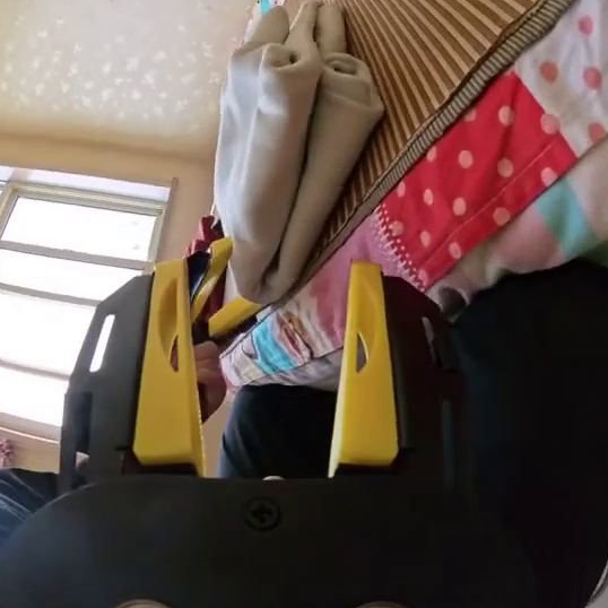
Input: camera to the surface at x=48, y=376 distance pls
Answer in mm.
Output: Estimated at 1686 mm.
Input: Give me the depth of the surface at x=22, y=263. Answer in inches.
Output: The depth is 71.1 in.
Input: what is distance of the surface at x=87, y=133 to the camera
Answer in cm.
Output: Estimated at 191.2 cm.
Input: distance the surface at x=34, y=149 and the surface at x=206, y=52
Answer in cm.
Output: ~171.8 cm
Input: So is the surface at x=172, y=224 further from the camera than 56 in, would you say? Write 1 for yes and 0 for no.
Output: 1
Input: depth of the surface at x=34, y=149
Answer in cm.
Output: 180.3 cm from the camera.
